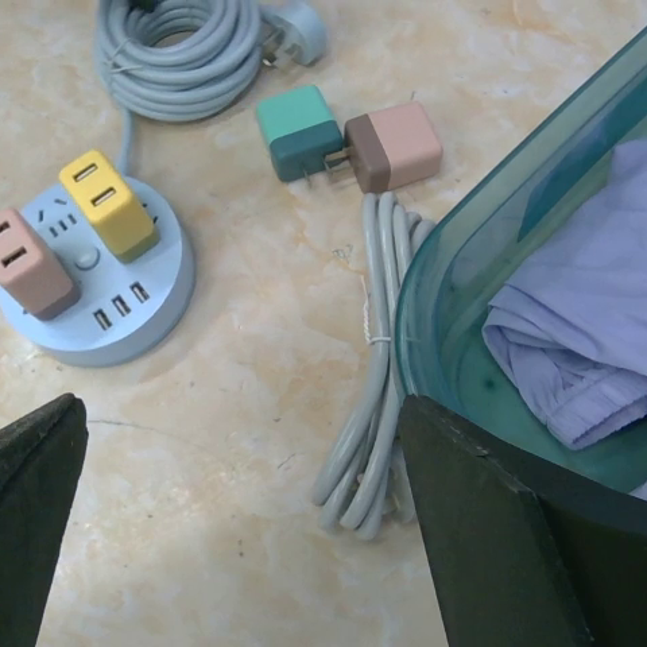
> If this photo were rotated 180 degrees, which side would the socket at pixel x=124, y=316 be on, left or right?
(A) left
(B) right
(B)
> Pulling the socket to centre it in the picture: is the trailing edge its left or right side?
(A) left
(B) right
(A)
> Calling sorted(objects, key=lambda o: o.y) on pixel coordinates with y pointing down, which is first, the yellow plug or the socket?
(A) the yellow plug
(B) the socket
(A)
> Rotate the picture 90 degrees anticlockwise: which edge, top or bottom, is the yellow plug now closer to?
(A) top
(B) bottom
(B)
